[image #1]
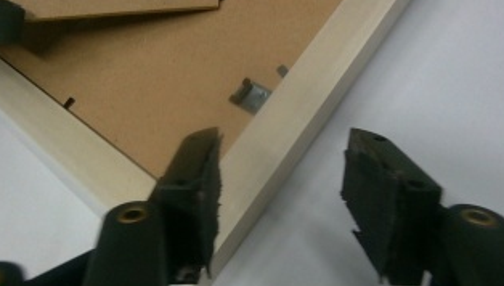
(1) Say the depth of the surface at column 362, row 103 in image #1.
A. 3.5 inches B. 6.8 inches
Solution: B. 6.8 inches
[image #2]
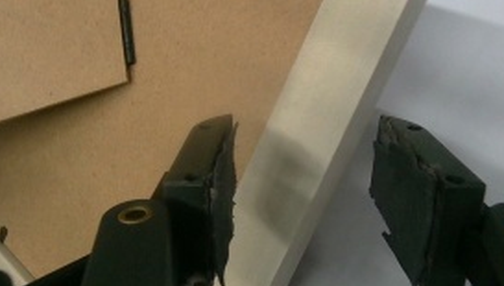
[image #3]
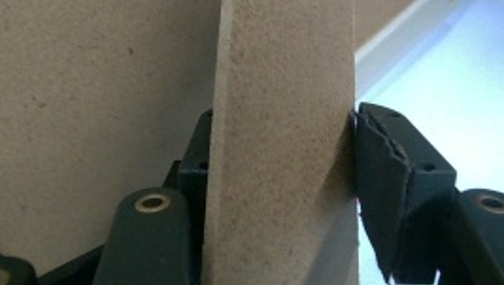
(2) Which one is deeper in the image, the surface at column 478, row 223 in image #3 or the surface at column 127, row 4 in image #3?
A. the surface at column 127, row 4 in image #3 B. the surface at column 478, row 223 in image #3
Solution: A. the surface at column 127, row 4 in image #3
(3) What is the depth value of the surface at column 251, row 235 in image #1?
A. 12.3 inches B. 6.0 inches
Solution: B. 6.0 inches
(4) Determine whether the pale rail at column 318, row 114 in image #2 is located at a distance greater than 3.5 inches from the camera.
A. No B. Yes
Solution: B. Yes
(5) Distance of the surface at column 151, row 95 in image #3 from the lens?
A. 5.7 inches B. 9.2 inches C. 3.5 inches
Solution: A. 5.7 inches
